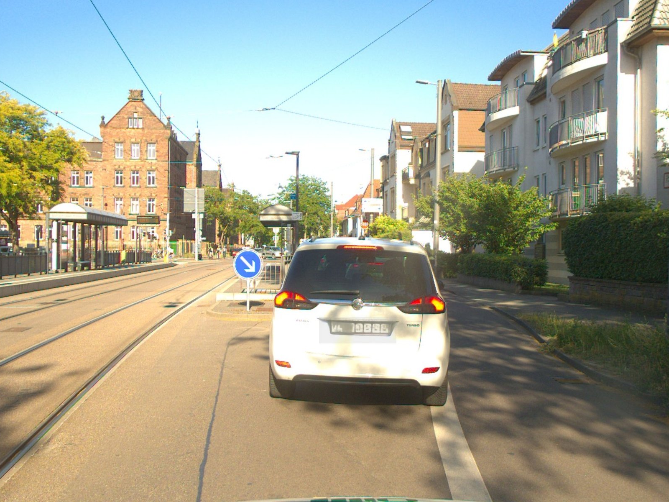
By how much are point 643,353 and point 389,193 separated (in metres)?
63.8

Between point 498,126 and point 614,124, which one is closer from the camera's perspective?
point 614,124

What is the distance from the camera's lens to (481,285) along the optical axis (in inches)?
1066

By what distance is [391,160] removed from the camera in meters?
70.6

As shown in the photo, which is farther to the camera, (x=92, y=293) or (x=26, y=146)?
(x=26, y=146)

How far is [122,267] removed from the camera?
39.1 meters

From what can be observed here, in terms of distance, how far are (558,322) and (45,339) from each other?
9.40m

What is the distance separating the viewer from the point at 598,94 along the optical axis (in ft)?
88.2

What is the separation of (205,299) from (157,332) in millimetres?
7506

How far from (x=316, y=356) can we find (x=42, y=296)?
1758cm

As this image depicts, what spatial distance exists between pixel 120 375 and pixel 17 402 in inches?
60.7

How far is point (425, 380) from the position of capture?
6204mm

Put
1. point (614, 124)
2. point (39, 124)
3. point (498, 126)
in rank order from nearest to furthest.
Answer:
point (614, 124) < point (498, 126) < point (39, 124)

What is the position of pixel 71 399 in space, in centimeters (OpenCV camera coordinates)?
(-268, 145, 686)

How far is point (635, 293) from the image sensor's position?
15.9 meters

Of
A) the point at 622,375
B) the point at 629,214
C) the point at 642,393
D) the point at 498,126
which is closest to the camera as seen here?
the point at 642,393

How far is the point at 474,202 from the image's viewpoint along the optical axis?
101 feet

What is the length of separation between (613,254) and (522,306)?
2673mm

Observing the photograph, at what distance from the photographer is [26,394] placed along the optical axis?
7.09m

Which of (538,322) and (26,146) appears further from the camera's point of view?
(26,146)

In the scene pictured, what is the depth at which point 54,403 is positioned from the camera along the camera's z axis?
6.67 m

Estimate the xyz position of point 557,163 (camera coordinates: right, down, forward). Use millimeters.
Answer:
(10063, -3753, 30596)

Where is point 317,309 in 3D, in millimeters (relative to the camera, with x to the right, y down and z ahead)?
(-159, 514, 6248)
